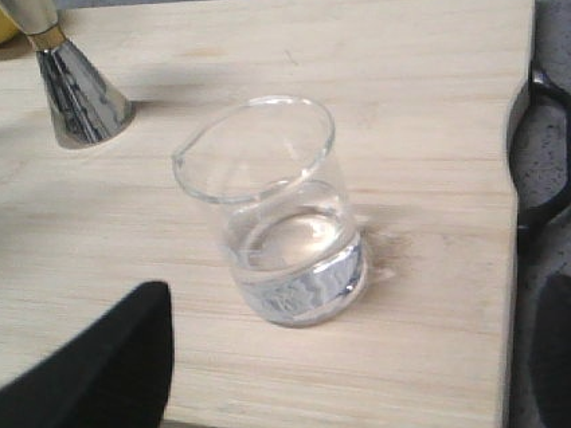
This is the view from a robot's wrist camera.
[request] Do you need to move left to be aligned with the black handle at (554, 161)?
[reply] No.
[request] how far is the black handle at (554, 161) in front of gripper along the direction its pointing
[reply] About 0.156 metres.
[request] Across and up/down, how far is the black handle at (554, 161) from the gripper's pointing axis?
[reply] 0.082 metres to the right, 0.032 metres down.
